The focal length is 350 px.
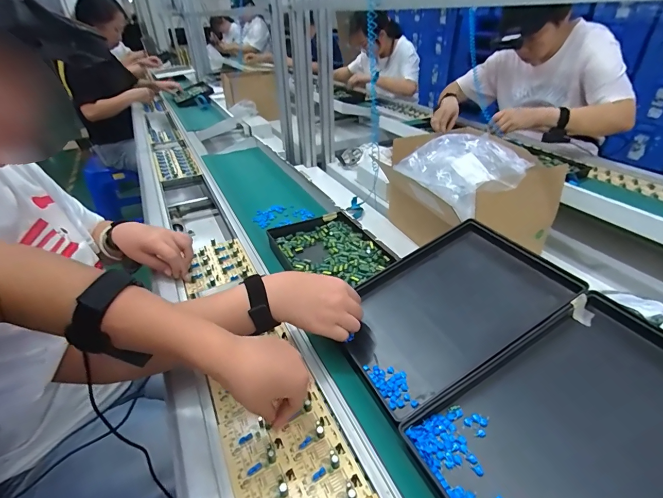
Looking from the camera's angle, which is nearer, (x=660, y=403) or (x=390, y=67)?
(x=660, y=403)

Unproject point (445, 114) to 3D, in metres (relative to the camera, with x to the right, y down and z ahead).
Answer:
(0.383, -0.450, 1.175)

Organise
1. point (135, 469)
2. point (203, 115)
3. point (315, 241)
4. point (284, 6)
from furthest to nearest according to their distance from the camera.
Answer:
point (203, 115) → point (284, 6) → point (315, 241) → point (135, 469)

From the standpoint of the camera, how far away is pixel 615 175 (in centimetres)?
95.8

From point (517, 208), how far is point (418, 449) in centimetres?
53.6

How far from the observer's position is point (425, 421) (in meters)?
0.366

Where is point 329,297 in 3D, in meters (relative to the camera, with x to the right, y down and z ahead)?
(-0.002, 0.059, 0.424)

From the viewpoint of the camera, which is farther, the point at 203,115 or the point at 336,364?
the point at 203,115

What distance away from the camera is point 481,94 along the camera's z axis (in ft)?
4.640

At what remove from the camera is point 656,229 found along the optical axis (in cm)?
68.1

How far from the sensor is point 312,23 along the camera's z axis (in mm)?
1106

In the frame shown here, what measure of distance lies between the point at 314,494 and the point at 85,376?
0.283 meters

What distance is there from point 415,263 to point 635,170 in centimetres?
88.4

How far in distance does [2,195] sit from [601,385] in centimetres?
79.5

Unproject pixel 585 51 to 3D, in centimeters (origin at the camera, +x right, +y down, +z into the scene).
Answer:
(79.3, -61.5, 109.3)

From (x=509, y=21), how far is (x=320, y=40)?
1.920 ft

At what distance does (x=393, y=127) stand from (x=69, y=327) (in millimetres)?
1265

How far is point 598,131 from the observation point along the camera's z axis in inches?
42.49

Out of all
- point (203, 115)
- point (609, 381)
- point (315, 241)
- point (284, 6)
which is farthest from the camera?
point (203, 115)

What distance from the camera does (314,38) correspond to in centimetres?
115.5

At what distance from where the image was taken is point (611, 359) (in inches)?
15.01

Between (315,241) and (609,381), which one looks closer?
(609,381)

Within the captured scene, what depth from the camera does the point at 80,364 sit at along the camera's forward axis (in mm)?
381
